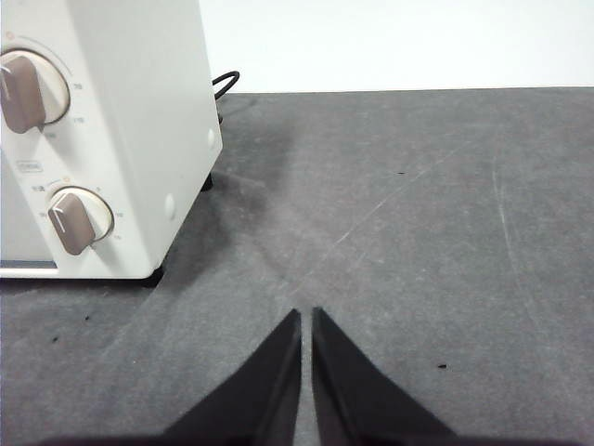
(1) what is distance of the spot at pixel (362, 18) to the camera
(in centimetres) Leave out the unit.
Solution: 60.4
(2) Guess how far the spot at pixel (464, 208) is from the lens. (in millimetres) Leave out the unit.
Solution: 376
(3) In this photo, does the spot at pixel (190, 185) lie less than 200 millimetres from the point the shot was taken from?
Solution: no
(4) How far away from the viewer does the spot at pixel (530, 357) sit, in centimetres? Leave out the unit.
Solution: 24.3
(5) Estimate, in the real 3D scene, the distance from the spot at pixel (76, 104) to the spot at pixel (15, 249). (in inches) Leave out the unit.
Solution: 4.8
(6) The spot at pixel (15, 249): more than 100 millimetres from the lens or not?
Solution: yes
